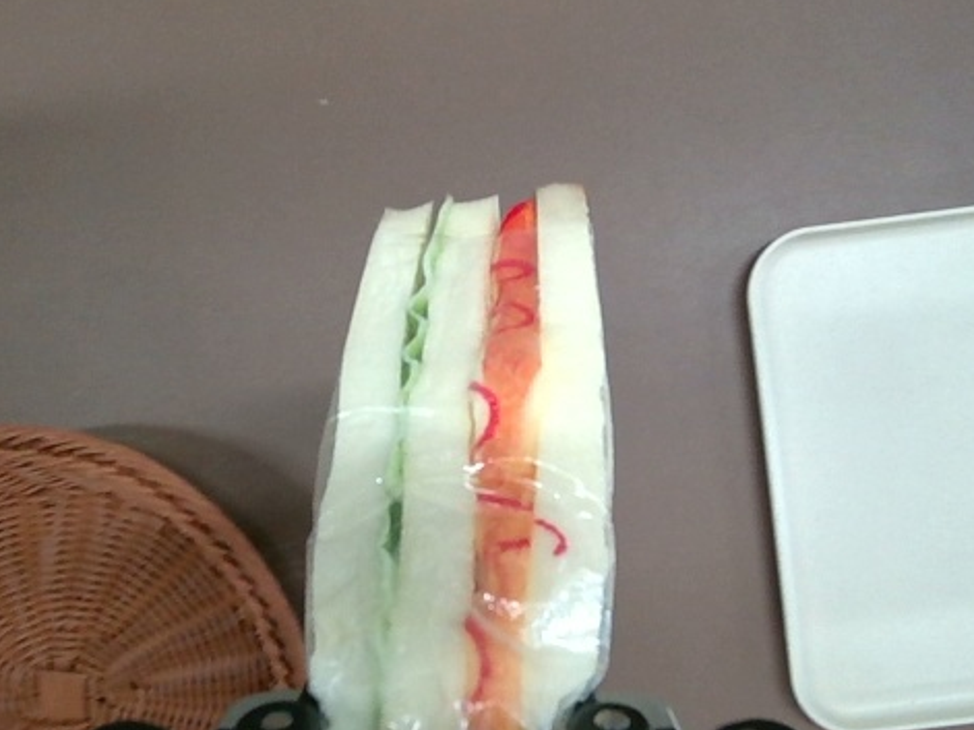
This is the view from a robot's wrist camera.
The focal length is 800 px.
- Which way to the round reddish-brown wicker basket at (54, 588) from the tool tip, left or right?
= left
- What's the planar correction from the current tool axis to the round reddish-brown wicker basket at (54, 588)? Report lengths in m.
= left by 0.233, then down by 0.090
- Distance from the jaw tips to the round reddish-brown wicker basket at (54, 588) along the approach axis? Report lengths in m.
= 0.246
